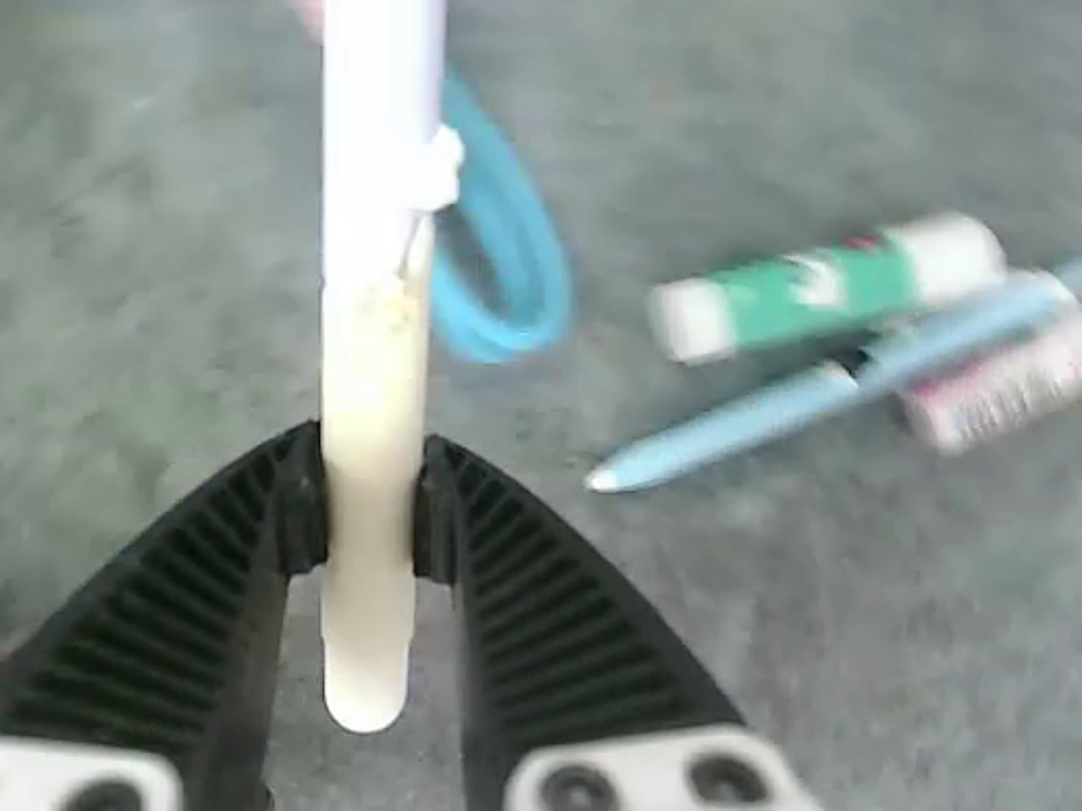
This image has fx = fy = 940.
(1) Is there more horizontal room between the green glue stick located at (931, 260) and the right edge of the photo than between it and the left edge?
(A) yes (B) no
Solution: B
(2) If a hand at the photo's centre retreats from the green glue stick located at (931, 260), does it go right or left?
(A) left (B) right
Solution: A
